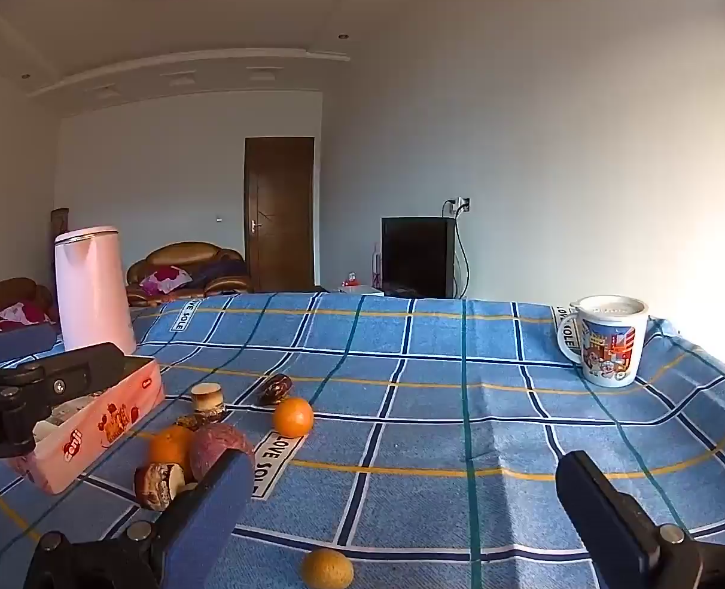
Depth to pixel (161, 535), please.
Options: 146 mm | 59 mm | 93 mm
59 mm

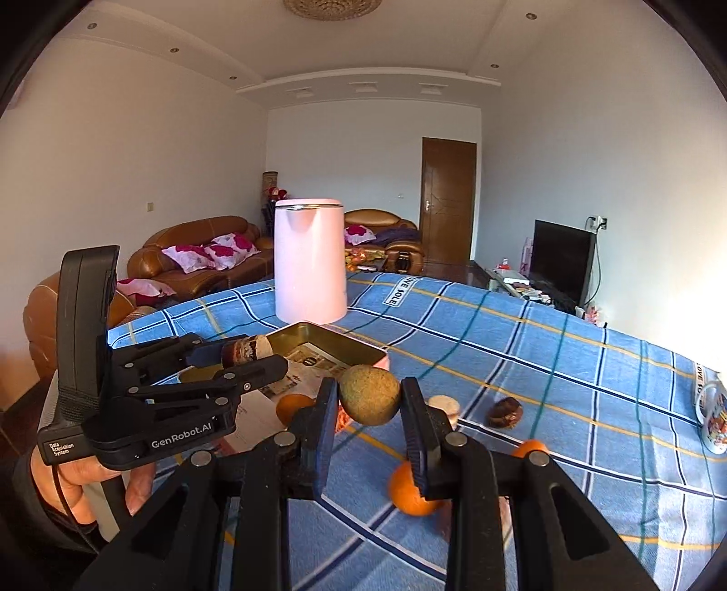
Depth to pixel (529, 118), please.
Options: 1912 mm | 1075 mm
1912 mm

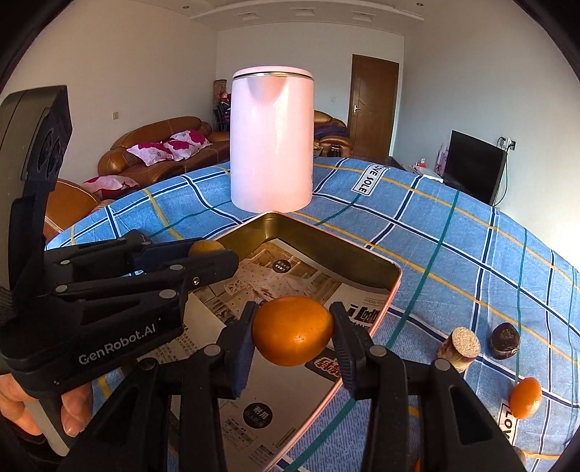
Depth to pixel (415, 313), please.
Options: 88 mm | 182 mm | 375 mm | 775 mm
182 mm

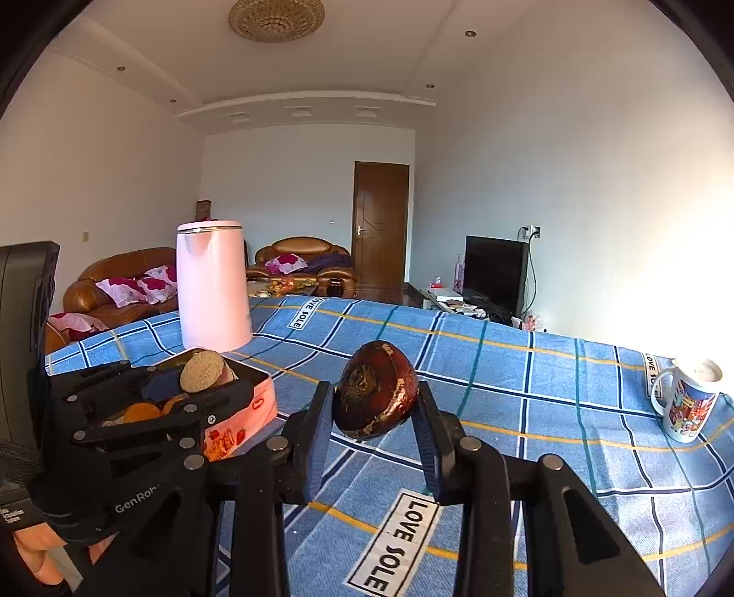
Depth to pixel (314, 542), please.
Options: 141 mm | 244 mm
141 mm

